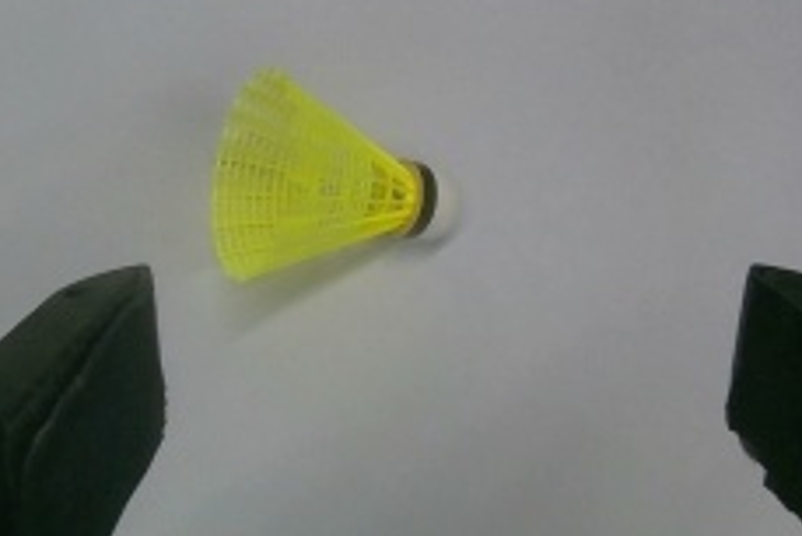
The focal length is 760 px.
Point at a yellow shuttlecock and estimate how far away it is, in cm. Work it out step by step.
Pixel: (313, 190)
Endpoints: (303, 90), (339, 247)
Apparent span = sqrt((339 - 303)^2 + (247 - 90)^2) = 161 px
Physical span: about 4.9 cm
Depth = focal length * physical span / apparent span = 760 * 4.9 / 161 = 23.1 cm
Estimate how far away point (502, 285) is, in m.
0.277
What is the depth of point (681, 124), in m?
0.329
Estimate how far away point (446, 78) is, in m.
0.302
